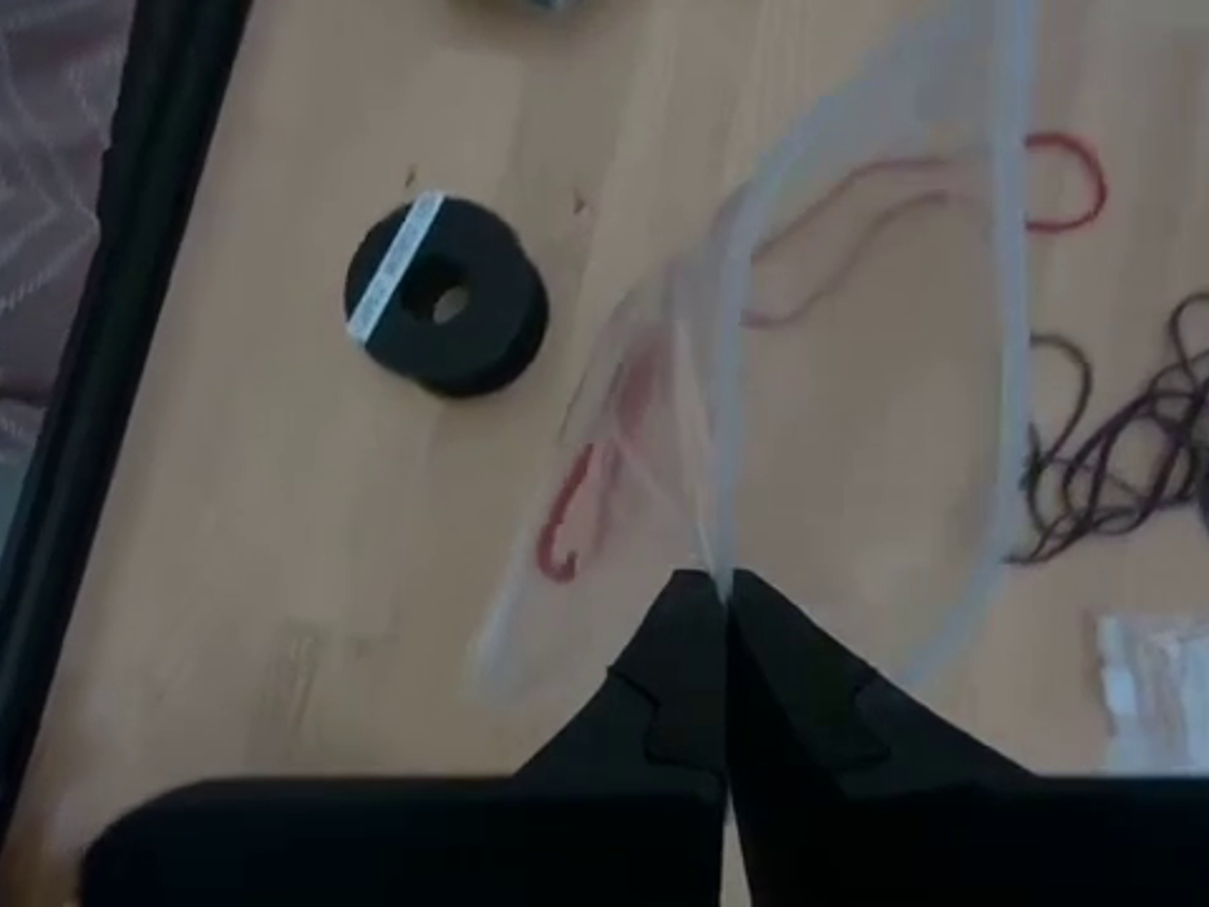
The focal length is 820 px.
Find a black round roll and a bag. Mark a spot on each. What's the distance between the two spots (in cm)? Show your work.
Black round roll: pixel (464, 348), depth ≈ 28.4 cm
Bag: pixel (789, 444), depth ≈ 30.3 cm
Gap in the image plane ≈ 12.1 cm
Depth gap = 30.3 - 28.4 = 1.9 cm
Total distance = sqrt(gap in the image plane^2 + depth gap^2) = sqrt(12.1^2 + 1.9^2) = 12.2 cm
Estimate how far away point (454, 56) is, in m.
0.334
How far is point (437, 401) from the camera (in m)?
0.317
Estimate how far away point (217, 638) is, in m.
0.314
